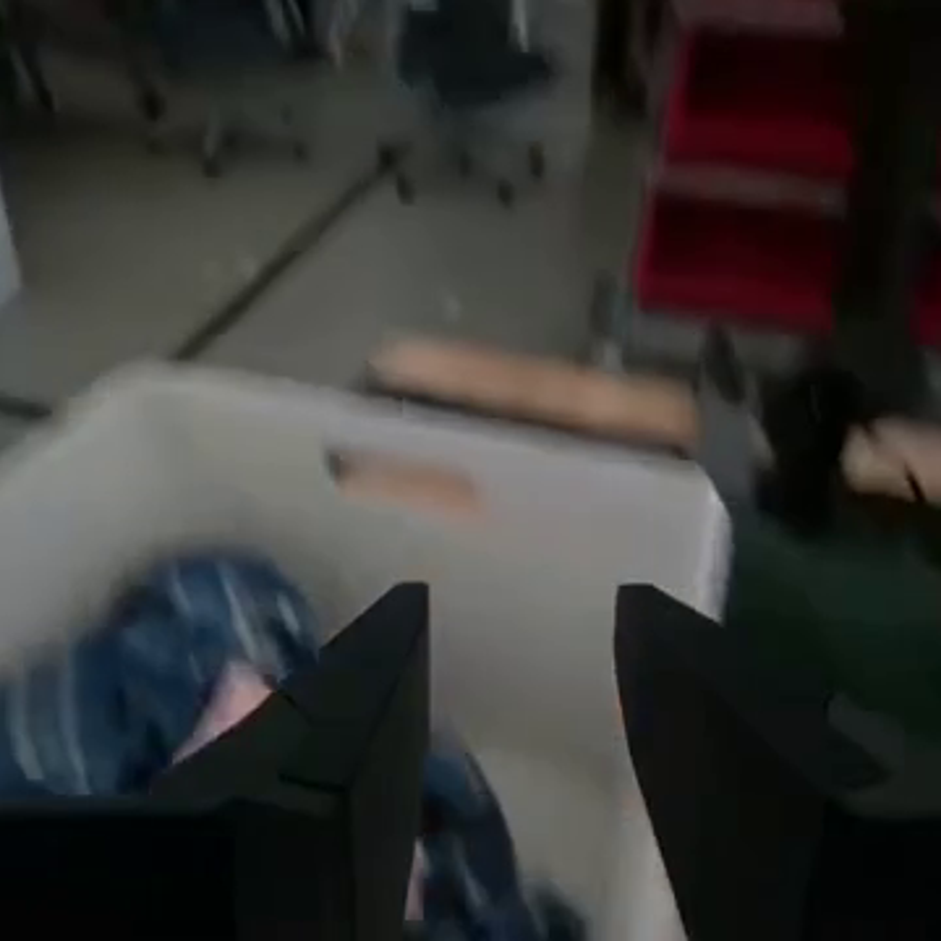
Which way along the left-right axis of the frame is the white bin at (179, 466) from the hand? left
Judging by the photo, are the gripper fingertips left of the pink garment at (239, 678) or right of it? right
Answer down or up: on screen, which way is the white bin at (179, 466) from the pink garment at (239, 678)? up
